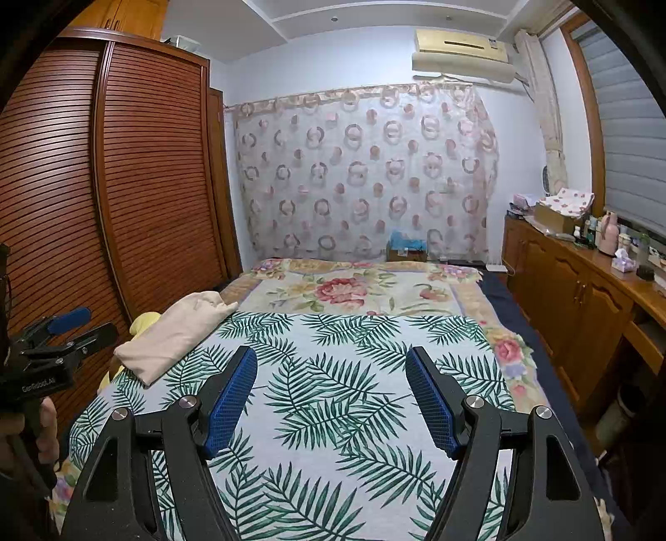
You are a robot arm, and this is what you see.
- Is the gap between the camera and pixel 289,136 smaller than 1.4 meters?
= No
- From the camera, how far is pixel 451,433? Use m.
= 0.067
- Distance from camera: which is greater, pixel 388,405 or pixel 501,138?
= pixel 501,138
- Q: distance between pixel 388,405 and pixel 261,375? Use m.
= 0.168
